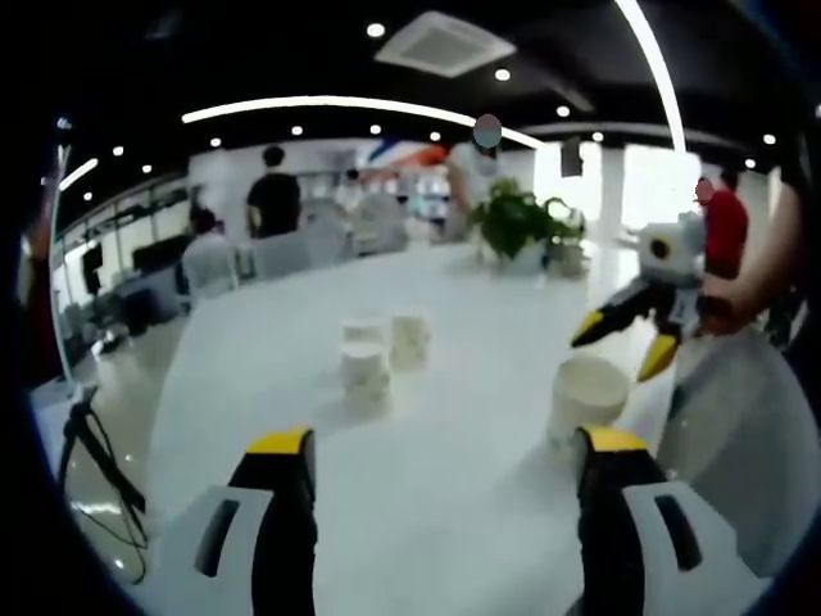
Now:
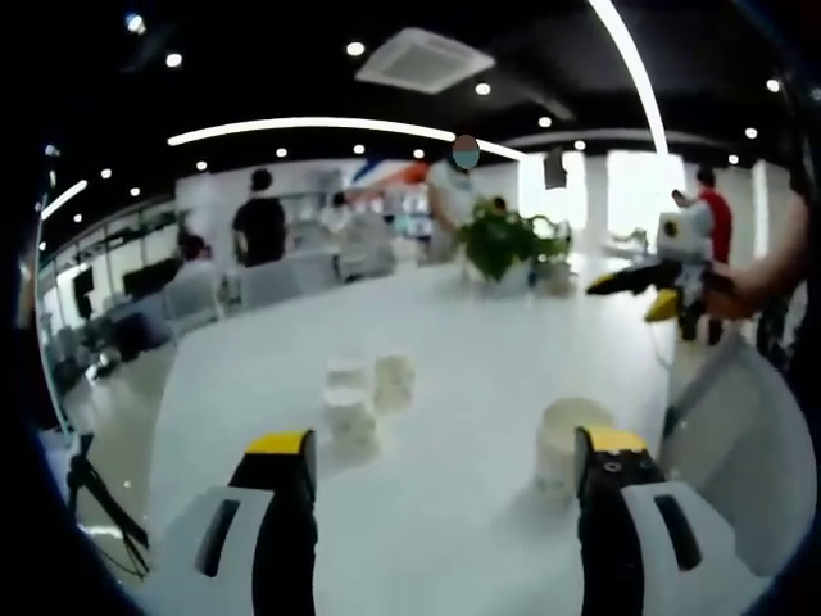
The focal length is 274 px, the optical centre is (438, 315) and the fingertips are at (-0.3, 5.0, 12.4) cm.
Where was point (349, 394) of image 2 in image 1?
[366, 348]
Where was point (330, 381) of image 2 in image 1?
[346, 337]
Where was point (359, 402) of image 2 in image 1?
[377, 354]
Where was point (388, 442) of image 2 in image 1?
[401, 401]
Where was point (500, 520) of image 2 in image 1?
[513, 480]
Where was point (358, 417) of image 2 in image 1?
[375, 370]
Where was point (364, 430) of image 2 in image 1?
[380, 385]
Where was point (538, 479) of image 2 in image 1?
[552, 438]
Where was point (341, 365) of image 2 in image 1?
[357, 323]
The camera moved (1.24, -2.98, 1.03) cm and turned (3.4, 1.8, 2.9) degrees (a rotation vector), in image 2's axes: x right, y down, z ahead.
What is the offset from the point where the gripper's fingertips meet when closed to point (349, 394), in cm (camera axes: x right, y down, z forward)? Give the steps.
Match in image 1: (366, 348)
Lens distortion: too large to triangulate
Depth by eye: about 29.6 cm
Right of the camera: about -10.4 cm
Down from the camera: about 9.1 cm
From the fingertips = (right, down, depth) - fingertips = (-10.4, 9.1, 29.6) - (-0.3, 5.0, 12.4) = (-10.1, 4.1, 17.2) cm
Is that point where the fingertips would close? no
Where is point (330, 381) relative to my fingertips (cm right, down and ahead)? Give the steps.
Match in image 1: (346, 337)
Lens distortion: too large to triangulate
Depth by eye: about 34.7 cm
Right of the camera: about -14.9 cm
Down from the camera: about 9.0 cm
From the fingertips = (right, down, depth) - fingertips = (-14.9, 9.0, 34.7) - (-0.3, 5.0, 12.4) = (-14.6, 4.0, 22.3) cm
Is that point where the fingertips would close? no
